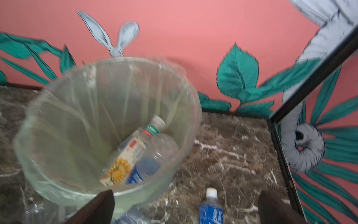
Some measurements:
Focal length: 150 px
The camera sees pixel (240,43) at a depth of 0.45 m.
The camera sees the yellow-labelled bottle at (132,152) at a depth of 0.36 m.
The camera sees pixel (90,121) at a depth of 0.35 m.
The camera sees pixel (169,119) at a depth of 0.40 m.
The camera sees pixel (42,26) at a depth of 0.46 m.
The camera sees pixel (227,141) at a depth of 0.56 m.
